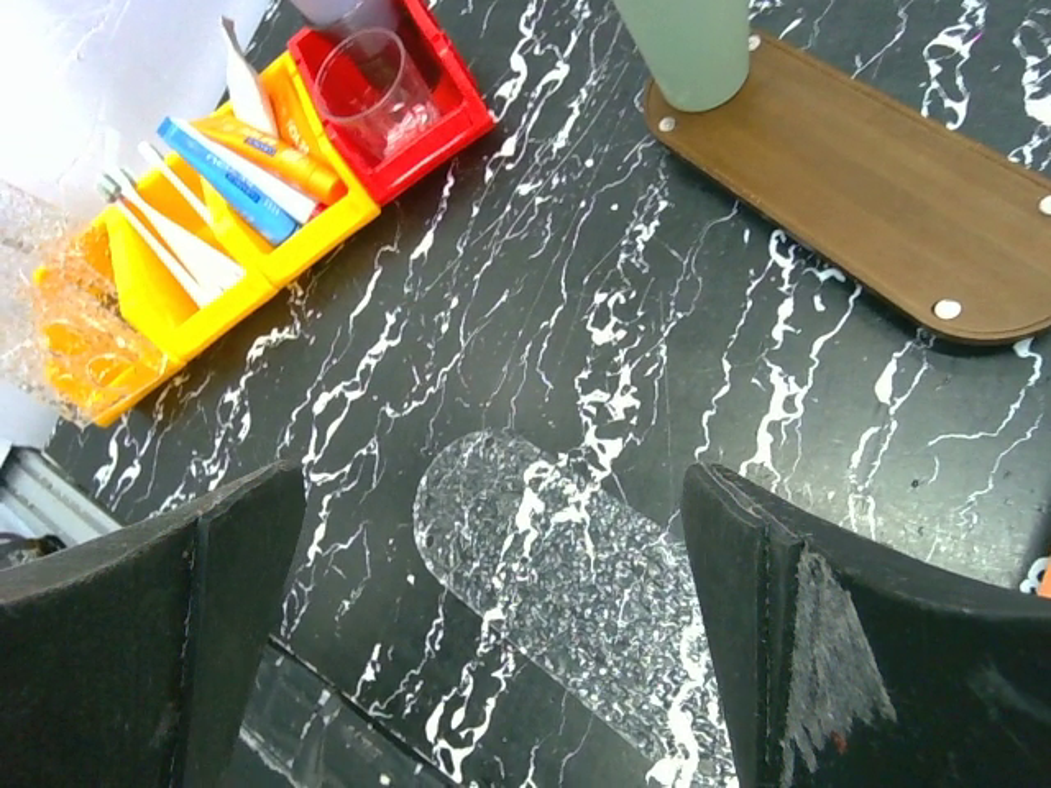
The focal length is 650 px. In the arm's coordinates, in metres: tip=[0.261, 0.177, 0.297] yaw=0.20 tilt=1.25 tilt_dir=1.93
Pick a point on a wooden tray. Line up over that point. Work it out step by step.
Wooden tray: at (922, 212)
Spot straight below the gripper: (710, 564)
Offset right in the picture ≈ 0.144 m
Offset up in the picture ≈ 0.187 m
Picture right, in the arm's axes = (cos(yaw), sin(yaw)) = (cos(0.20), sin(0.20)) = (0.980, 0.199)
Picture up, in the arm's axes = (-sin(yaw), cos(yaw)) = (-0.199, 0.980)
Move = offset right * picture right + offset up * picture up = 0.144 * (0.980, 0.199) + 0.187 * (-0.199, 0.980) = (0.104, 0.212) m
New position = tip + move = (0.261, 0.177) + (0.104, 0.212) = (0.365, 0.389) m
Distance to move = sqrt(0.104^2 + 0.212^2) = 0.236 m
Lined up already (within 0.02 m)? 0.236 >= 0.02, so no
